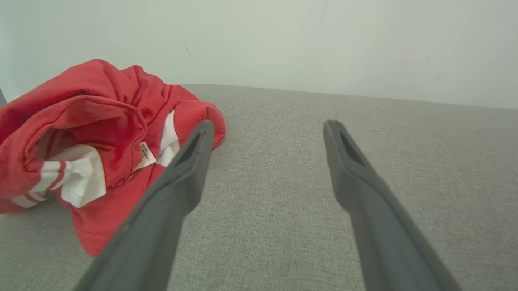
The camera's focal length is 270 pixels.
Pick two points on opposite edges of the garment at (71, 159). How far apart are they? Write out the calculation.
Actual size: about 19.3 cm
Edges: (11, 213), (161, 80)
Size in pixels = sqrt((161 - 11)^2 + (213 - 80)^2) = 200 px
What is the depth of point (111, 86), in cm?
23.2
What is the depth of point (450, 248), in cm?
20.8
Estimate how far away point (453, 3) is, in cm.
52.6
